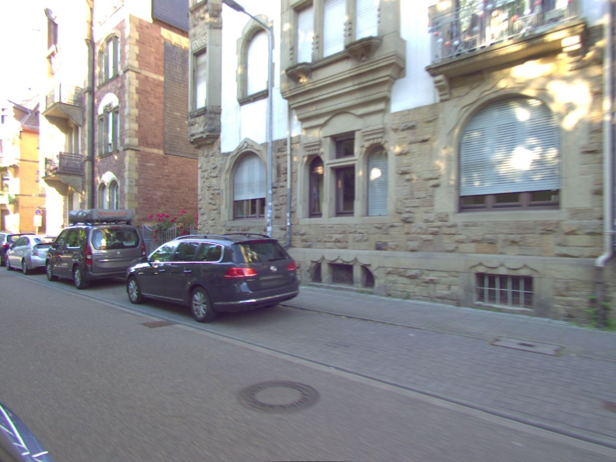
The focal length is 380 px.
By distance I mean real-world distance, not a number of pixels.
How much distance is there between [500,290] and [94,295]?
9623mm

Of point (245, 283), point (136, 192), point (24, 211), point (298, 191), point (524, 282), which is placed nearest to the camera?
point (245, 283)

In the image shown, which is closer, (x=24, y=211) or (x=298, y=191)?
(x=298, y=191)

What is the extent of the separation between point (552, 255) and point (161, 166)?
55.8ft

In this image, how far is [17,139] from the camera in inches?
1493

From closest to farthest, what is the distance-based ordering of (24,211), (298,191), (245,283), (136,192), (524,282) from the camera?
(245,283)
(524,282)
(298,191)
(136,192)
(24,211)

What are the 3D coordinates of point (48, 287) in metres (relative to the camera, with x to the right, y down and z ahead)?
(-7.91, 1.66, 11.85)

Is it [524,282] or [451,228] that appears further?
[451,228]

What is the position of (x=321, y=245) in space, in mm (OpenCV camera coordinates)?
(346, 365, 9866)

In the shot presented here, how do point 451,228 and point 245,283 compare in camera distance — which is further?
point 451,228

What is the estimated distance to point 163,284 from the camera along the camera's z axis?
752 cm

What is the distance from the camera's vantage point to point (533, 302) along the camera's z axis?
6751 mm

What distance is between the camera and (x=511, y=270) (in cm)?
681

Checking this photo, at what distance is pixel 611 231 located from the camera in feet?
19.1

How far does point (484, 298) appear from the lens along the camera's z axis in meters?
7.31

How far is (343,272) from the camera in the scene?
31.9ft

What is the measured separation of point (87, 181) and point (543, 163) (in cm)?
2073

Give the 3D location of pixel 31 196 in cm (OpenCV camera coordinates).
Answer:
(-2748, -338, 3857)

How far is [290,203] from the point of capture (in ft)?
34.6

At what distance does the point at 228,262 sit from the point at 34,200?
41.7 m

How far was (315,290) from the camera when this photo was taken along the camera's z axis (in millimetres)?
9647

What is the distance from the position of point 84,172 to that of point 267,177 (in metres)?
14.1

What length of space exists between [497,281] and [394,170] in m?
3.06
